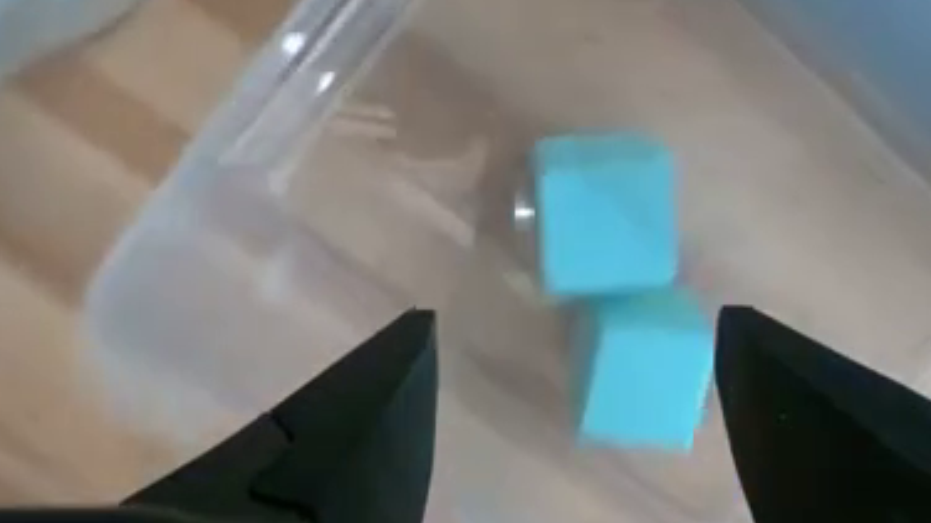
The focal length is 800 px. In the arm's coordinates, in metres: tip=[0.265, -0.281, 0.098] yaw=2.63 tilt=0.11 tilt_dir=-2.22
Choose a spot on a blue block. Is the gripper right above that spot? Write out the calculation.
Blue block: pixel (602, 174)
Where the gripper would land: (554, 209)
Offset right in the image ≈ 0.010 m
Offset up in the image ≈ 0.008 m
Image right, in the arm's axes = (cos(yaw), sin(yaw)) = (cos(2.63), sin(2.63)) = (-0.872, 0.490)
Image up, in the arm's axes = (-sin(yaw), cos(yaw)) = (-0.490, -0.872)
Move = offset right × image right + offset up × image up = 0.010 × (-0.872, 0.490) + 0.008 × (-0.490, -0.872) = (-0.013, -0.002) m
New position = tip + move = (0.265, -0.281) + (-0.013, -0.002) = (0.252, -0.283) m
Length of the move = √((-0.013)² + (-0.002)²) = 0.013 m
Lined up (within 0.02 m)? 0.013 < 0.02, so yes
